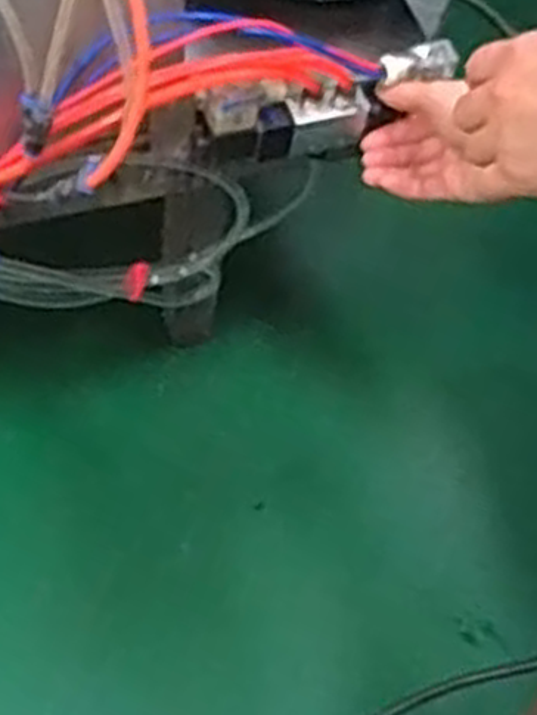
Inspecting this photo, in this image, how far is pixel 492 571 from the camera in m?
0.878

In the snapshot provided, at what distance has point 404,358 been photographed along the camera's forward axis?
3.301 feet

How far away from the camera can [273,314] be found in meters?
1.014

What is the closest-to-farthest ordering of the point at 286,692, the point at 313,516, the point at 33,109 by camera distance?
the point at 33,109, the point at 286,692, the point at 313,516

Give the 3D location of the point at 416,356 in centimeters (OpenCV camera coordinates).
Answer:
(13.1, -0.2, 101.1)

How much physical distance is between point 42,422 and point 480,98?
54.2 cm

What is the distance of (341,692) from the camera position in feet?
2.685

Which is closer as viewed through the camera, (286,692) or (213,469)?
(286,692)

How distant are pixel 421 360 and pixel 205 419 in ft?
0.680

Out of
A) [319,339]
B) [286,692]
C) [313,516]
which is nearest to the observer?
[286,692]

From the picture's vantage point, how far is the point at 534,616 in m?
0.854

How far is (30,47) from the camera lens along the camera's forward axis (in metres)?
0.588

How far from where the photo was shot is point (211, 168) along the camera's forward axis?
2.388 ft

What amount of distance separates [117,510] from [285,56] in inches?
15.78

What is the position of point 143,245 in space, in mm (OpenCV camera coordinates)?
(-104, -94, 922)

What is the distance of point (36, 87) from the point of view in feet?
1.967

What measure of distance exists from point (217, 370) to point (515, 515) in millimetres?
268

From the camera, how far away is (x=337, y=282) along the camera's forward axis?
41.28 inches

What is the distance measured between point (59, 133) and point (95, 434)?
33.9cm

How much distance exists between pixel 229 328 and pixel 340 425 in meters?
0.133

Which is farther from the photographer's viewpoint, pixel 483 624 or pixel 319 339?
pixel 319 339

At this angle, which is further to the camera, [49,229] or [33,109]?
[49,229]

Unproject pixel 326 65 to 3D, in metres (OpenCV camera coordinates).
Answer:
(0.036, -0.179, 0.681)
